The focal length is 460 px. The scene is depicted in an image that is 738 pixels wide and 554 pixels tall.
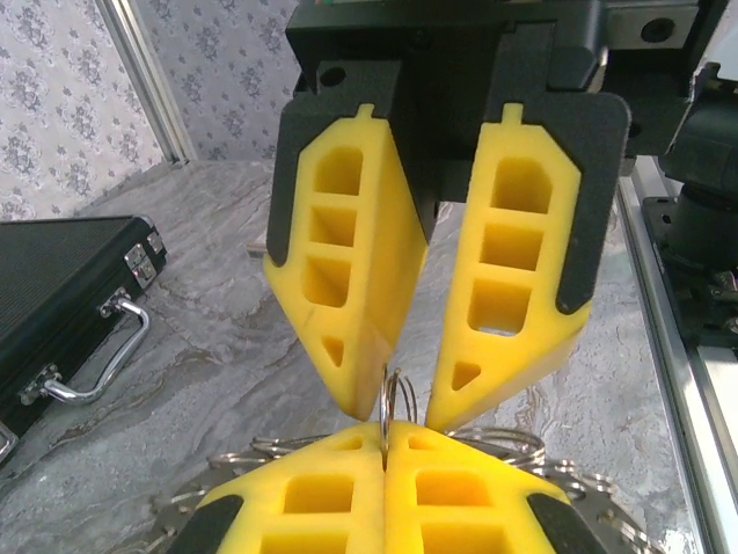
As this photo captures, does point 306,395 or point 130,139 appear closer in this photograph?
point 306,395

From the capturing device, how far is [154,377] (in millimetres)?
375

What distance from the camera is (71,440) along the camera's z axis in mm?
335

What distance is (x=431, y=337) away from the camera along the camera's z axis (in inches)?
14.28

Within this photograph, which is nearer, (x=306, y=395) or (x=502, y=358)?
(x=502, y=358)

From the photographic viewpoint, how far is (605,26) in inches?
3.63

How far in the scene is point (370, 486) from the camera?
0.218 feet

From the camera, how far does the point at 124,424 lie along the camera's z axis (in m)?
0.339

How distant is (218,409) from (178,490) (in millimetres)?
66

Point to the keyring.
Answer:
(386, 418)

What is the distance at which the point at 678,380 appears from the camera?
29.8 centimetres

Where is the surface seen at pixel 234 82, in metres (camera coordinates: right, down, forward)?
(-0.221, -0.319, 0.746)

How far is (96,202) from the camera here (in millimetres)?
701

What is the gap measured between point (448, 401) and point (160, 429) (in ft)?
1.011

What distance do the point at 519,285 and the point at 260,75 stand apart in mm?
744

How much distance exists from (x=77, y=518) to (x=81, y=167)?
1.875 ft

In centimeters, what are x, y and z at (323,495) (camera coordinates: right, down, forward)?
(-0.7, 3.5, 7.3)

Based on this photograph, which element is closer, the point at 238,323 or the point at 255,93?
the point at 238,323
